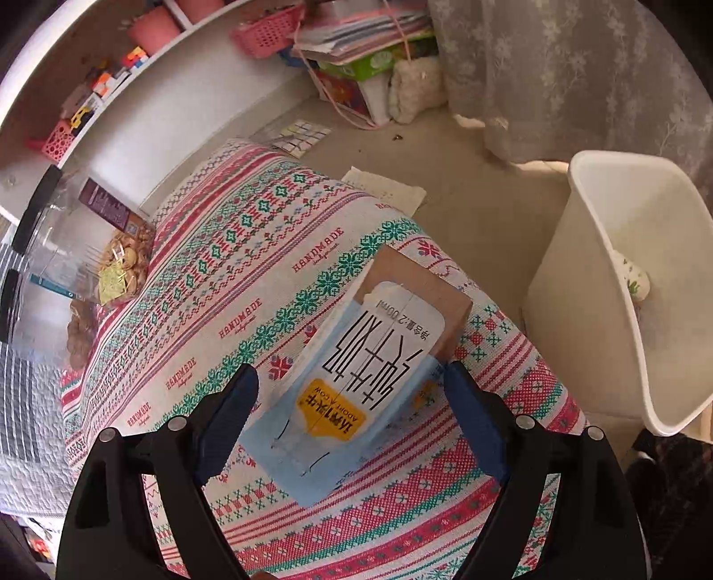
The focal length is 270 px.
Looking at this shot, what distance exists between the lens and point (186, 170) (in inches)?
28.55

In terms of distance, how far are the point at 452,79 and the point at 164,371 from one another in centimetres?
66.4

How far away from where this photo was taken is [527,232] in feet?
1.306

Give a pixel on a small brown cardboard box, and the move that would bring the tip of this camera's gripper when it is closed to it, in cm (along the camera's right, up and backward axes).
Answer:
(424, 281), offset (3.0, 4.0, 2.2)

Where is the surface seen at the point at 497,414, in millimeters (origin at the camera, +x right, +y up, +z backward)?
(47, -39, -73)

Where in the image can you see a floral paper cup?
(633,279)

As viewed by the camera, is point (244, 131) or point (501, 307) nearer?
point (501, 307)

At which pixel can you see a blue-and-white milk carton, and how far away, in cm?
(357, 379), 10.5 cm

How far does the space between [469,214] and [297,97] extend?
0.708m

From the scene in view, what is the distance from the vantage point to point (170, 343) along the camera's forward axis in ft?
0.606

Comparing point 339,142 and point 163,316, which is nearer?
point 163,316

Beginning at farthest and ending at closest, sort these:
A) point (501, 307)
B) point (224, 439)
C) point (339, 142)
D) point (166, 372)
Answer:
point (339, 142), point (501, 307), point (166, 372), point (224, 439)

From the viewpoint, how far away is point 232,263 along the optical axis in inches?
7.51

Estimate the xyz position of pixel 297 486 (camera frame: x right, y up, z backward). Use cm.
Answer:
(-2.6, -9.1, -10.6)

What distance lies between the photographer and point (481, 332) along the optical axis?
12.6 cm

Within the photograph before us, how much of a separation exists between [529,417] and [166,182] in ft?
3.365

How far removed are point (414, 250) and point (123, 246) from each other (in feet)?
0.911

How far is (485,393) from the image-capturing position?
0.276 ft

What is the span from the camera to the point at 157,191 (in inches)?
28.16

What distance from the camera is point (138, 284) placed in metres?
0.222

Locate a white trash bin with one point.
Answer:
(593,286)
